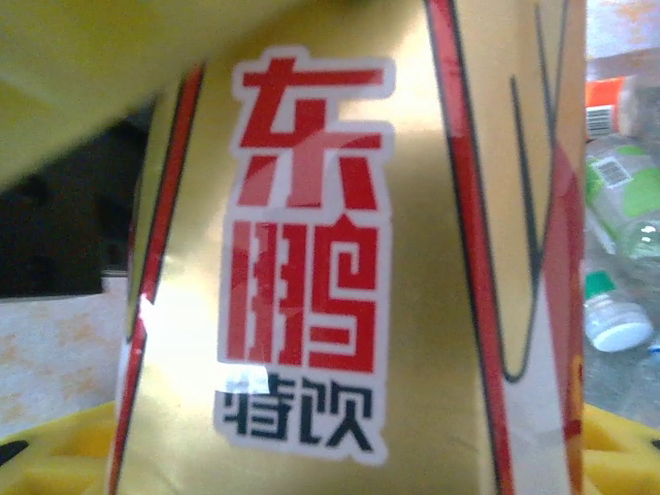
(1) Checking: how far is the surface at (x=408, y=350) from my camera right now?
Solution: ~2.0 in
(2) depth of the surface at (x=380, y=399)
Solution: ~2.0 in
(3) What depth would a depth sensor at the camera report for the surface at (x=102, y=272)?
Solution: ~3.7 in
